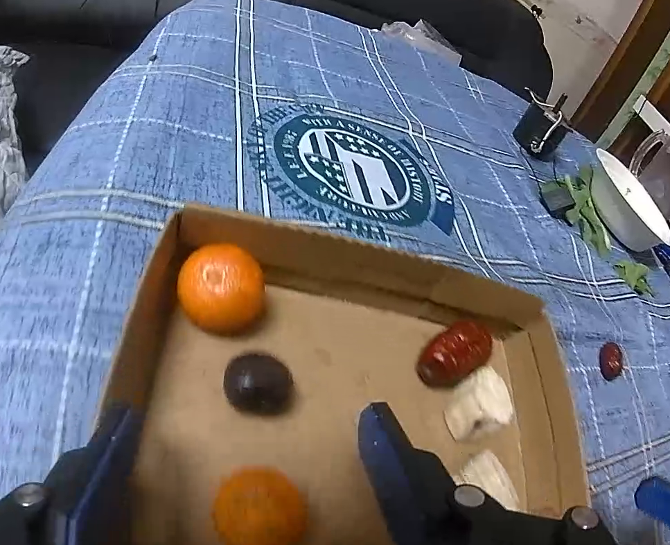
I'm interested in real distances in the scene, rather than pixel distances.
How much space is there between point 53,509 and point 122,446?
2.9cm

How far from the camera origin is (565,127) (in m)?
0.424

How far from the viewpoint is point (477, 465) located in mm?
153

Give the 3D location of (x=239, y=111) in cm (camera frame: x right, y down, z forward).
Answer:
(-6.2, -11.2, 27.6)

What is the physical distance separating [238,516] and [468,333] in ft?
0.431

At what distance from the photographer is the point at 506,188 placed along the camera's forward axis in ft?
1.177

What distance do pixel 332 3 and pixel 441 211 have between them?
96.7cm

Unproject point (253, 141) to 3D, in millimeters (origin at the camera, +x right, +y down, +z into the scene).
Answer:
(-50, -85, 261)

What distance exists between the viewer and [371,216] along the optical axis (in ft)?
0.827

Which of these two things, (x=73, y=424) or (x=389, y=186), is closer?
(x=73, y=424)

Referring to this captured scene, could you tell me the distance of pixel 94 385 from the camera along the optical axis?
130 millimetres

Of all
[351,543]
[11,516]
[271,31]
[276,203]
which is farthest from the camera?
[271,31]

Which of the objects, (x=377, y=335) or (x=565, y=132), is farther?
(x=565, y=132)

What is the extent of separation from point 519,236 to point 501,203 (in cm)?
3.5

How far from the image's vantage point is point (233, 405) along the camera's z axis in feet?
0.477

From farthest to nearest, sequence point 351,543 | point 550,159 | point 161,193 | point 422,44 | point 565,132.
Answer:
1. point 422,44
2. point 550,159
3. point 565,132
4. point 161,193
5. point 351,543

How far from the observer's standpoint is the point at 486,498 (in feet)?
0.248

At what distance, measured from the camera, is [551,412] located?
0.191 m

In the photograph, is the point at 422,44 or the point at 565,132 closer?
the point at 565,132

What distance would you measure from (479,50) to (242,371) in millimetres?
1295

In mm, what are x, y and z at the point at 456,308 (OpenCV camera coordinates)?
(64, 18, 216)

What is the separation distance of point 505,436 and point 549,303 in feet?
0.390

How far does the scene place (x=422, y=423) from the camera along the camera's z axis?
18.2 cm
